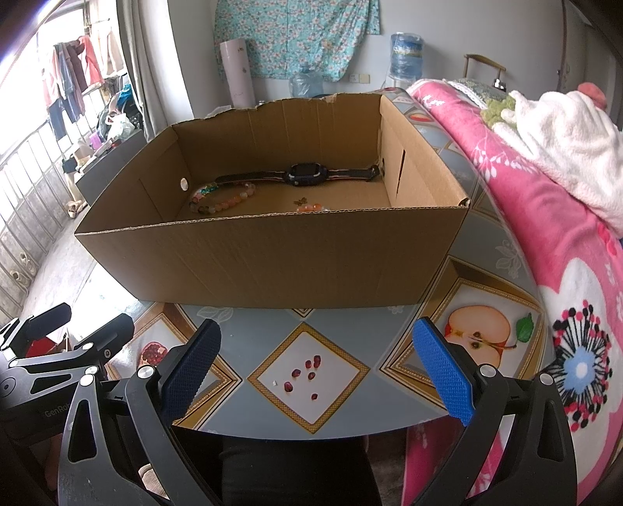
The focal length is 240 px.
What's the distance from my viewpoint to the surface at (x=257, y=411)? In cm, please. 14.9 cm.
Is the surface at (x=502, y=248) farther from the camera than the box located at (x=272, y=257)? Yes.
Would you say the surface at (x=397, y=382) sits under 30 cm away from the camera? Yes.
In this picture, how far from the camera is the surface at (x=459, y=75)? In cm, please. 127.5 cm.
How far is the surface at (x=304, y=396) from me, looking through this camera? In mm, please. 156 mm.
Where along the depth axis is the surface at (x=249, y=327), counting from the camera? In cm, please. 19.3 cm.
